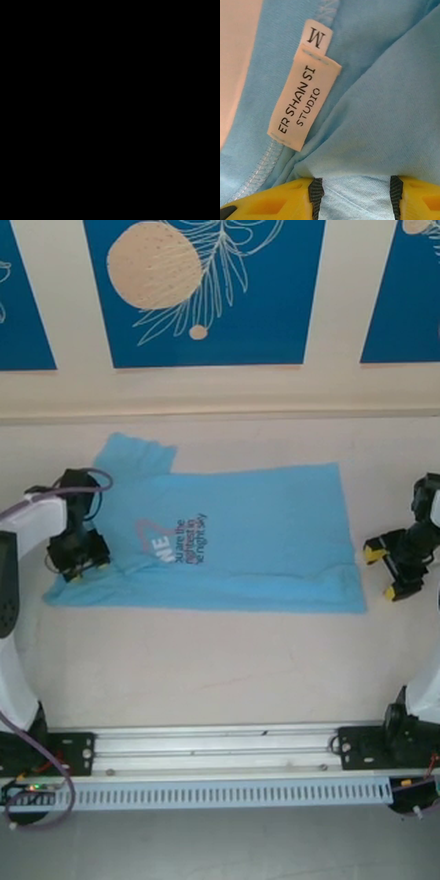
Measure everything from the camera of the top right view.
Tell me the width of the white size label located at (315,36) in the real world. roughly 0.4 inches
How far from the t-shirt located at (415,109) is the white size label located at (315,36)? It comes to 1.9 inches.
From where this photo was taken, how far away is the white size label located at (315,36)? I'd estimate 2.7 inches.
